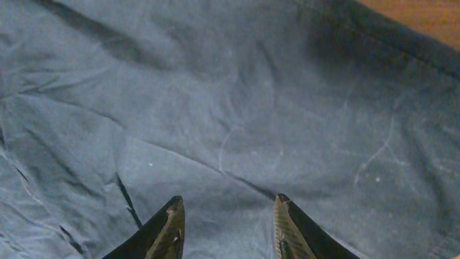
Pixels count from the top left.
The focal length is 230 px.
Prompt: Say the move that gets the fingers lined up with the fabric near (226, 101). Answer in mm.
Response: 2 millimeters left / 17 millimeters up

Prompt: Going 200 millimeters along the direction the fingers point: short of the fabric near (226, 101) still? Return a boolean.
Response: false

